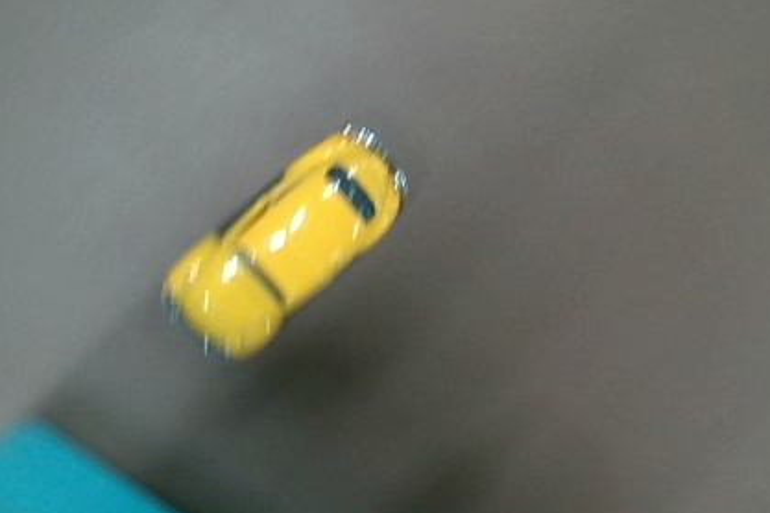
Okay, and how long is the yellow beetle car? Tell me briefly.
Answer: Roughly 10.8 cm.
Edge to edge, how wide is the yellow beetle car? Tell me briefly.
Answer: My estimate is 4.6 cm.
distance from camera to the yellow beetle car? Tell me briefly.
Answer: 27.8 cm, roughly.
